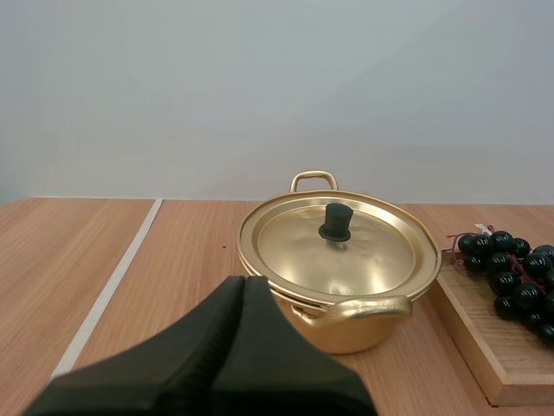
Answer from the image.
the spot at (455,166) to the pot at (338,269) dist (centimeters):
33.0
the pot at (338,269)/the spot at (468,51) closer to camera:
pot at (338,269)
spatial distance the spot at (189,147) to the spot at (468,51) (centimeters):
37.3
